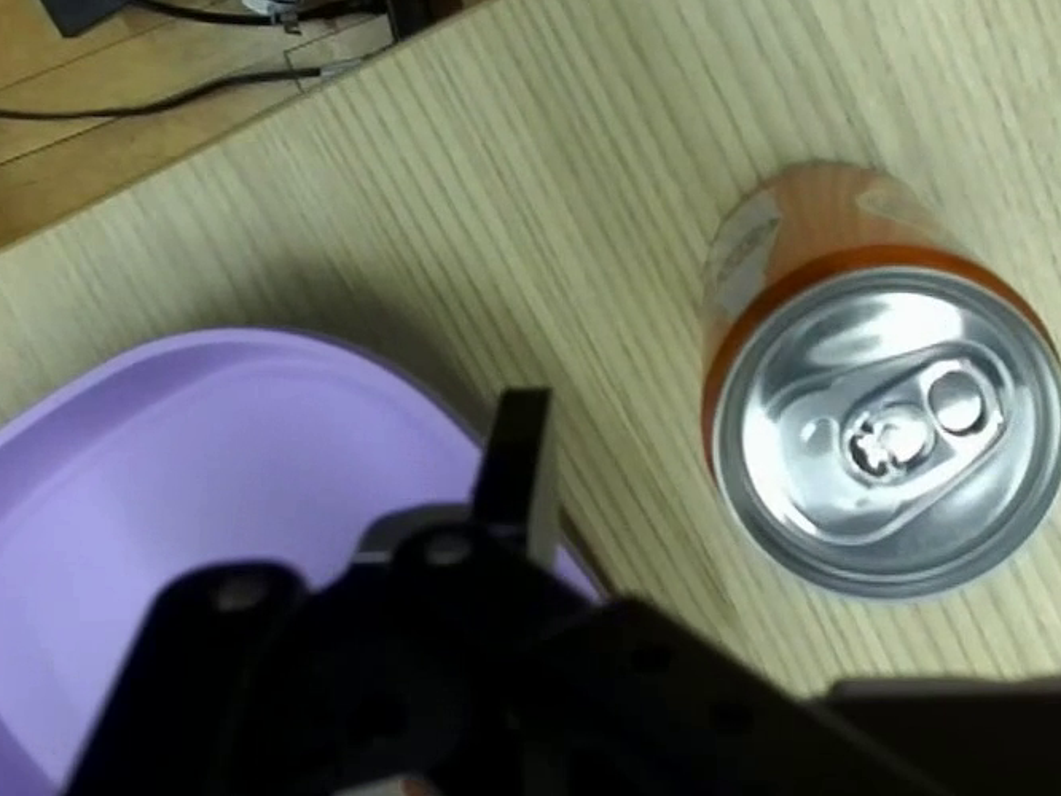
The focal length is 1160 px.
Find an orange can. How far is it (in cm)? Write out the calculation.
Location: (884, 374)
Opposite edges: (739, 522), (984, 266)
Size in the image = sqrt((984 - 739)^2 + (522 - 266)^2) = 354 px
True size ≈ 5.4 cm
Distance from the camera = focal length * true size / size in the image = 1160 * 5.4 / 354 = 17.7 cm
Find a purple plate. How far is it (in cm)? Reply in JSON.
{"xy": [239, 441], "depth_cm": 28.9}
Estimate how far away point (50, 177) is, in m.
1.026
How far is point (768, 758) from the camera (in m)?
0.078
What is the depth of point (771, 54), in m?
0.264
